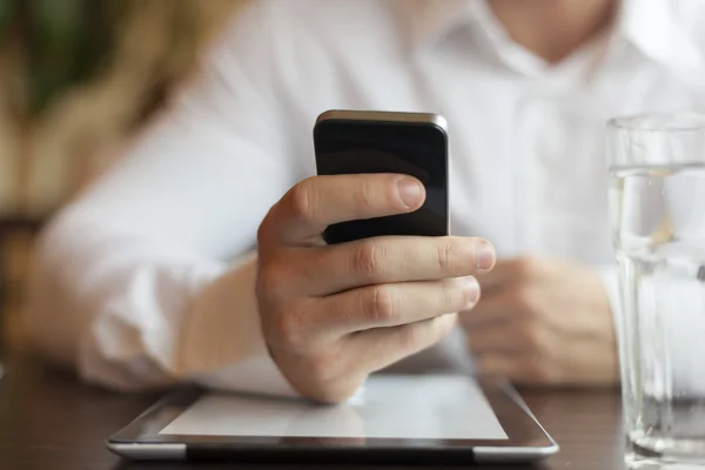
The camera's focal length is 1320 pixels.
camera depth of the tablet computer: 59.3 centimetres
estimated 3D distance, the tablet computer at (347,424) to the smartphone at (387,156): 12.4 centimetres
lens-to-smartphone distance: 55.7 centimetres
